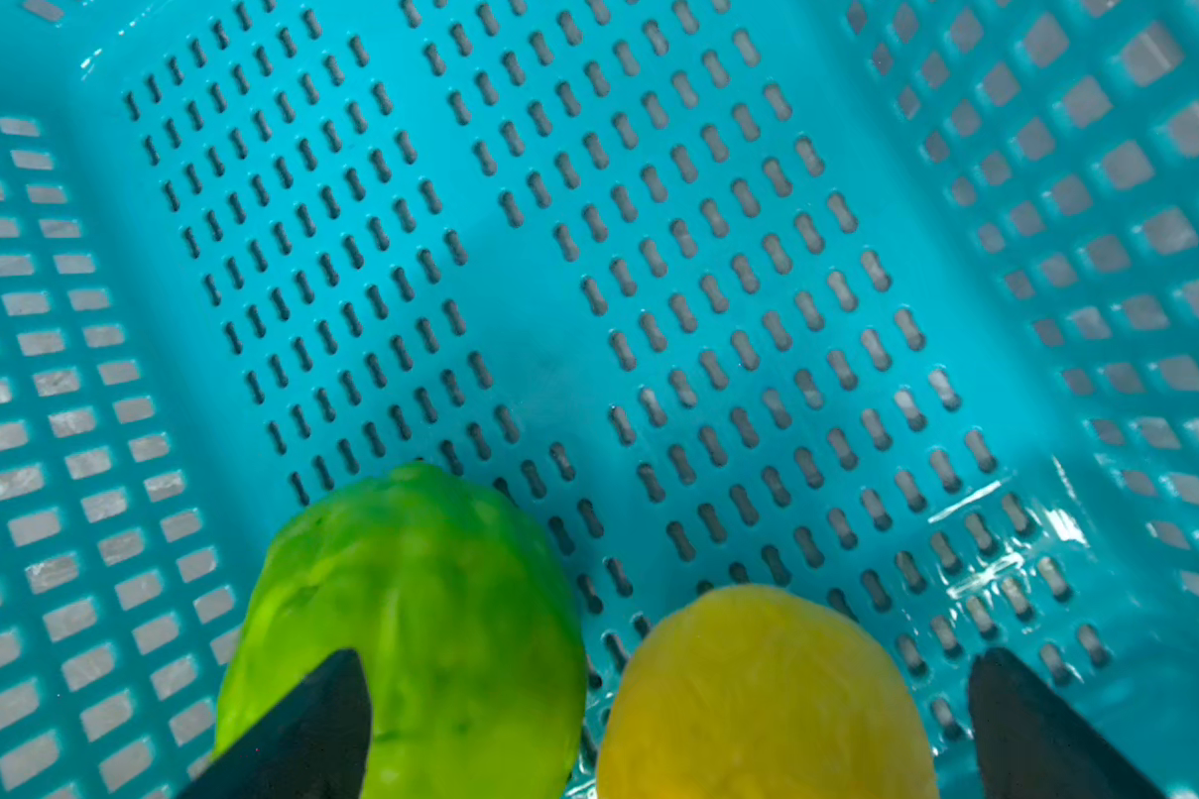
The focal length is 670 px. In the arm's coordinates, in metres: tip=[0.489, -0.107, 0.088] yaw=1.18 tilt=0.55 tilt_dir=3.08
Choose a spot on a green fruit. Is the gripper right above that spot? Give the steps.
Green fruit: pixel (417, 654)
Where the gripper would land: (693, 641)
Gap right in the picture ≈ -0.047 m
Gap up in the picture ≈ -0.004 m
Picture right, in the arm's axes = (cos(yaw), sin(yaw)) = (cos(1.18), sin(1.18)) = (0.381, 0.925)
Picture up, in the arm's axes = (-sin(yaw), cos(yaw)) = (-0.925, 0.381)
Move = gap right * picture right + gap up * picture up = -0.047 * (0.381, 0.925) + (-0.004) * (-0.925, 0.381) = (-0.014, -0.045) m
Goal = tip + move = (0.489, -0.107) + (-0.014, -0.045) = (0.475, -0.152) m
Distance to move = sqrt((-0.014)^2 + (-0.045)^2) = 0.047 m
Lined up (within 0.02 m)? 0.047 >= 0.02, so no
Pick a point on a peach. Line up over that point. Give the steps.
Peach: pixel (769, 747)
Where the gripper would land: (693, 641)
Gap right in the picture ≈ 0.013 m
Gap up in the picture ≈ -0.011 m
Picture right, in the arm's axes = (cos(yaw), sin(yaw)) = (cos(1.18), sin(1.18)) = (0.381, 0.925)
Picture up, in the arm's axes = (-sin(yaw), cos(yaw)) = (-0.925, 0.381)
Move = gap right * picture right + gap up * picture up = 0.013 * (0.381, 0.925) + (-0.011) * (-0.925, 0.381) = (0.015, 0.008) m
Goal = tip + move = (0.489, -0.107) + (0.015, 0.008) = (0.504, -0.099) m
Distance to move = sqrt(0.015^2 + 0.008^2) = 0.017 m
Lined up already (within 0.02 m)? 0.017 < 0.02, so yes
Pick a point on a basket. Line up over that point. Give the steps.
Basket: pixel (667, 189)
Where the gripper would land: (693, 641)
Gap right in the picture ≈ -0.016 m
Gap up in the picture ≈ 0.083 m
Picture right, in the arm's axes = (cos(yaw), sin(yaw)) = (cos(1.18), sin(1.18)) = (0.381, 0.925)
Picture up, in the arm's axes = (-sin(yaw), cos(yaw)) = (-0.925, 0.381)
Move = gap right * picture right + gap up * picture up = -0.016 * (0.381, 0.925) + 0.083 * (-0.925, 0.381) = (-0.083, 0.017) m
Goal = tip + move = (0.489, -0.107) + (-0.083, 0.017) = (0.406, -0.090) m
Distance to move = sqrt((-0.083)^2 + 0.017^2) = 0.085 m
Lined up already (within 0.02 m)? 0.085 >= 0.02, so no
